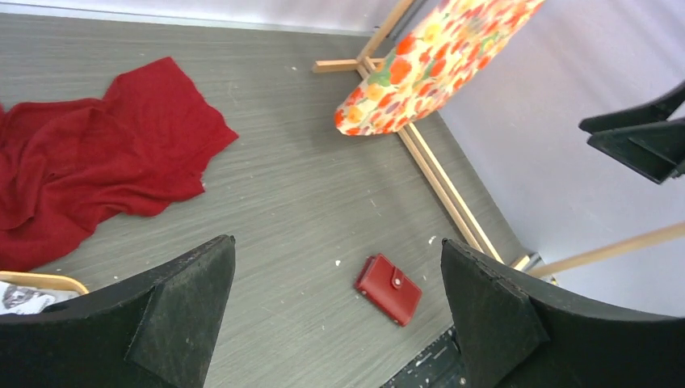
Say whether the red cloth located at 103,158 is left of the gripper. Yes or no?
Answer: yes
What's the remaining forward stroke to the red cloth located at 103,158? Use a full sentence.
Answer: The axial distance from the jaws to the red cloth located at 103,158 is 23.9 centimeters.
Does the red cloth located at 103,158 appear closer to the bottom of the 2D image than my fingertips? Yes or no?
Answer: No.
